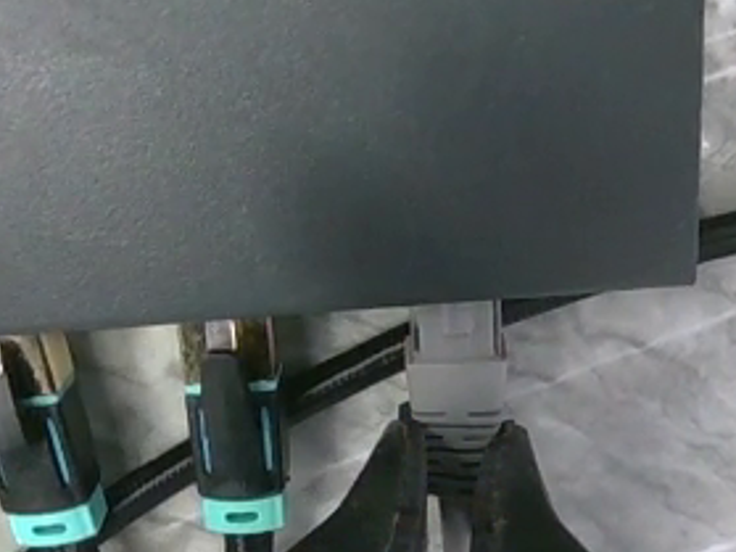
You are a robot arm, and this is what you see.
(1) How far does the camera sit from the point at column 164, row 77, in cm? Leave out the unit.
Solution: 11
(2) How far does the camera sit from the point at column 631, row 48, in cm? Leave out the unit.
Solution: 11
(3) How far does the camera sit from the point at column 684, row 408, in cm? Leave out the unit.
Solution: 15
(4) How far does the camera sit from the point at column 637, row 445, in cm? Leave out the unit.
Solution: 16
